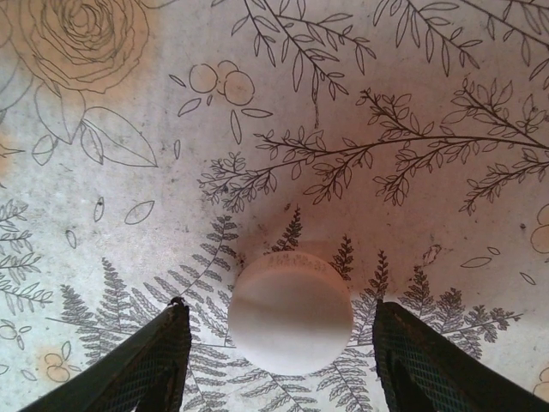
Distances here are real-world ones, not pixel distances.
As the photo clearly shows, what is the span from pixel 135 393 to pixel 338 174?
7.4 centimetres

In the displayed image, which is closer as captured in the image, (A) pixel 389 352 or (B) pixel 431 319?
(A) pixel 389 352

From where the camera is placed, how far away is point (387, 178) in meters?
0.100

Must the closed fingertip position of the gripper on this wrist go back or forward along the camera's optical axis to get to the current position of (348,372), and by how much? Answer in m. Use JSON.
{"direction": "forward", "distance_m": 0.024}

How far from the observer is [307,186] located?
102 mm

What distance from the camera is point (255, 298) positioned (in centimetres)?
10.1

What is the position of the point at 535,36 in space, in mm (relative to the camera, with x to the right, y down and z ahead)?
(69, -46, 88)

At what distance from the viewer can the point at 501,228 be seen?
103 millimetres

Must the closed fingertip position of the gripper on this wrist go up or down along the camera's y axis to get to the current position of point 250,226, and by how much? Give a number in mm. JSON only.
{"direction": "up", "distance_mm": 27}

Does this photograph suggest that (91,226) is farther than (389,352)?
Yes

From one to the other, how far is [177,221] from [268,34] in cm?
6.2

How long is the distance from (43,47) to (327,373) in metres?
0.138

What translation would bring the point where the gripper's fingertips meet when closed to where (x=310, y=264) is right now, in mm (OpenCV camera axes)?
(9, -15, 7)

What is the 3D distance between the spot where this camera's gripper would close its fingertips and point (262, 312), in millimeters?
8

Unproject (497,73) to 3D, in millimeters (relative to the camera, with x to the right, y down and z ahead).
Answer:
(61, -37, 90)

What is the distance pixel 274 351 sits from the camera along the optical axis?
0.103 meters

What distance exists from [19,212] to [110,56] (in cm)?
6.0

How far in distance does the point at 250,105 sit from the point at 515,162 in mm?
79

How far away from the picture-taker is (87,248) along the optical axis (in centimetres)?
11.1

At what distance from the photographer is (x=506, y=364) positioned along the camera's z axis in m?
0.116

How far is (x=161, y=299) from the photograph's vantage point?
0.115m

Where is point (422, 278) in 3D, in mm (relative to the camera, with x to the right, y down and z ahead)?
(48, 23, 108)

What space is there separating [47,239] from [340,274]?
9.8cm

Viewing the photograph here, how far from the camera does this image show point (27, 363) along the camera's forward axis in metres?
0.126
